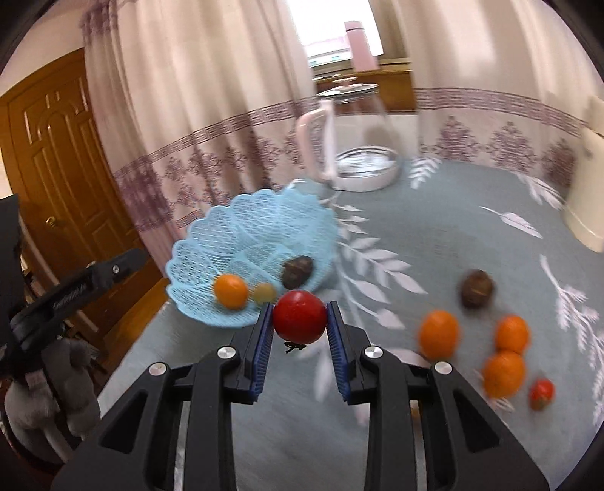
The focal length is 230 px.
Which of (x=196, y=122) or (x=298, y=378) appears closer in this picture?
(x=298, y=378)

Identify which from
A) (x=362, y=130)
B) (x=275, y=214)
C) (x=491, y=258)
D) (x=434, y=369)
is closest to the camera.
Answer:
(x=434, y=369)

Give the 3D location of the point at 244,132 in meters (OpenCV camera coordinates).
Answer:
(-0.181, -0.376, 0.673)

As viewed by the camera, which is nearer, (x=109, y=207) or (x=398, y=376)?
(x=398, y=376)

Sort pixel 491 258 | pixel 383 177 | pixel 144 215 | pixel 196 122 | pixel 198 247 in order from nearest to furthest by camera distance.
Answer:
pixel 491 258, pixel 198 247, pixel 383 177, pixel 196 122, pixel 144 215

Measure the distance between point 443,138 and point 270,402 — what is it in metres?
0.576

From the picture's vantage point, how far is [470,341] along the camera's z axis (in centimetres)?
16.0

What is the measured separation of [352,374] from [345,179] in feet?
1.265

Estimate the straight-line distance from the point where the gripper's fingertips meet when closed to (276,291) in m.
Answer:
0.130

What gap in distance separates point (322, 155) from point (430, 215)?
22.1 cm

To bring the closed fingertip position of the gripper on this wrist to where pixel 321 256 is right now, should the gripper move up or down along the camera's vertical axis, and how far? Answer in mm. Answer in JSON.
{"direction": "up", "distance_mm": 28}

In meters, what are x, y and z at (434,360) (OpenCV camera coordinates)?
(0.117, 0.097, 0.161)

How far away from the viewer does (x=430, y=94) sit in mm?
352

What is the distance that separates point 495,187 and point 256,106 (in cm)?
63.6

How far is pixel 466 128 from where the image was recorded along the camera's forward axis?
1.264ft

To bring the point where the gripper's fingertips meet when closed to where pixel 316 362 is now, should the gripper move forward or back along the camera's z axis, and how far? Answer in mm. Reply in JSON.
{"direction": "forward", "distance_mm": 67}

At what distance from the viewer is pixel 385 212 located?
338mm

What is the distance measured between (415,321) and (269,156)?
0.634 m

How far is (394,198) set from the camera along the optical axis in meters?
0.366

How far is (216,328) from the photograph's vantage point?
0.803ft

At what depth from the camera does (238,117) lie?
2.079 ft

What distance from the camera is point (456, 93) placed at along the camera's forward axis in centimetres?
34.5

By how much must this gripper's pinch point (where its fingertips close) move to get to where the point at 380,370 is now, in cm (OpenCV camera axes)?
(2.5, 0.3, -6.5)

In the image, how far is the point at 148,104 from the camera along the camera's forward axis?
2.575 ft

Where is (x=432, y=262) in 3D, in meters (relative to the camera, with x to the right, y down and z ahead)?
(0.156, 0.016, 0.243)

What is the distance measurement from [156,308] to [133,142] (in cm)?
113.8

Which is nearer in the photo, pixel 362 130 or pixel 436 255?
pixel 436 255
